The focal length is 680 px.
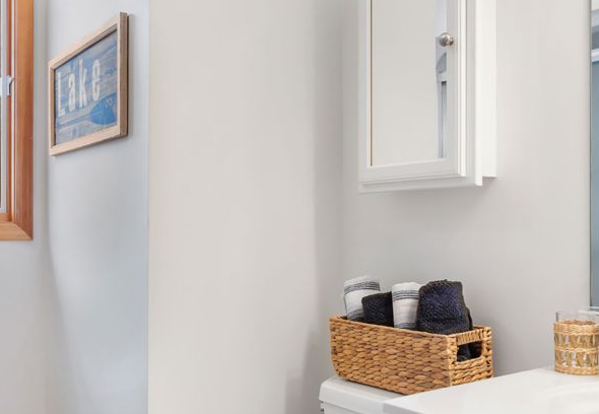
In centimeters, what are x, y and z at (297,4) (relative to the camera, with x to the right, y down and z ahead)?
(0, -57, 192)

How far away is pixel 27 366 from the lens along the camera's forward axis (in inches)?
91.0

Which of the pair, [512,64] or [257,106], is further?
[257,106]

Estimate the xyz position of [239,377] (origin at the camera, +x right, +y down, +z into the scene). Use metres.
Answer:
(-0.16, 0.45, 1.77)

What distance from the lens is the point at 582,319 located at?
4.27 feet

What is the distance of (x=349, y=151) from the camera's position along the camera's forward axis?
1965 mm

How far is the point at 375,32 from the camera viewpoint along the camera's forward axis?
1.72 m

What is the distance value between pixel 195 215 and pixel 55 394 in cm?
97

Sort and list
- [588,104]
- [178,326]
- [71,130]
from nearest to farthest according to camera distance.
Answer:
[588,104], [178,326], [71,130]

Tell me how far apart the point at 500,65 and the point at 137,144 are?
0.89m

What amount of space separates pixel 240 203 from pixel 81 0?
832mm

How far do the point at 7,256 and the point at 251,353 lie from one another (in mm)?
1016

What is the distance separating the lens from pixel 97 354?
75.3 inches

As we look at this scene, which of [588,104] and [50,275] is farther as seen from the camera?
[50,275]

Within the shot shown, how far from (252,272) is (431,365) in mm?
600

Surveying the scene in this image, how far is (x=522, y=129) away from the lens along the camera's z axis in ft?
4.81

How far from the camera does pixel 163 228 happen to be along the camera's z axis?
5.46 ft

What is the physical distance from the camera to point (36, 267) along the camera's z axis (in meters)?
2.35

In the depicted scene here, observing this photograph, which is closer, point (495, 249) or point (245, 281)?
point (495, 249)

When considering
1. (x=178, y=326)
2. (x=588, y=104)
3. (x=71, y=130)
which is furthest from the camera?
(x=71, y=130)

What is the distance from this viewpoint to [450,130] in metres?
1.50

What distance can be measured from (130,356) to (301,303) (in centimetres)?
48

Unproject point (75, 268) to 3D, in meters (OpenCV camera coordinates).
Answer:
(-0.68, 0.19, 2.09)
